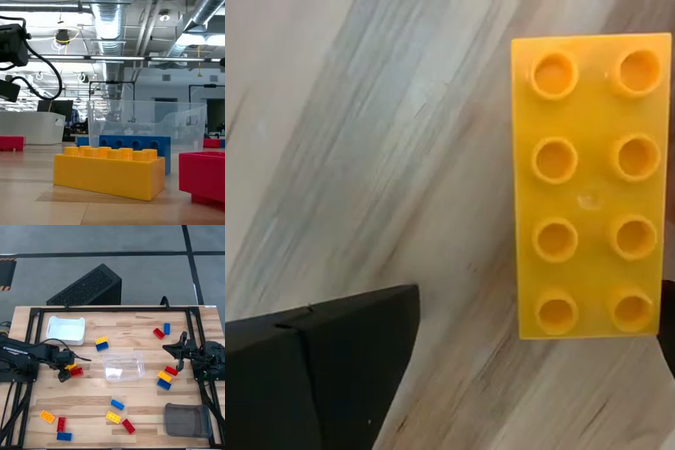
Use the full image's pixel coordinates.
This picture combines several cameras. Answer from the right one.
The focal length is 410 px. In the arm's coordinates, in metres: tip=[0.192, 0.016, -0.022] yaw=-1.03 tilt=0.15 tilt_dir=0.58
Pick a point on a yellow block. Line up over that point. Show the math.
Yellow block: pixel (593, 187)
Where the gripper would land: (533, 299)
Gap right in the picture ≈ 0.010 m
Gap up in the picture ≈ 0.032 m
Picture right, in the arm's axes = (cos(yaw), sin(yaw)) = (cos(-1.03), sin(-1.03)) = (0.515, -0.857)
Picture up, in the arm's axes = (-sin(yaw), cos(yaw)) = (0.857, 0.515)
Move = gap right × picture right + gap up × picture up = 0.010 × (0.515, -0.857) + 0.032 × (0.857, 0.515) = (0.033, 0.008) m
Goal = tip + move = (0.192, 0.016) + (0.033, 0.008) = (0.225, 0.024) m
Distance to move = √(0.033² + 0.008²) = 0.034 m
Lined up before moving (within 0.02 m)? 0.034 ≥ 0.02, so no
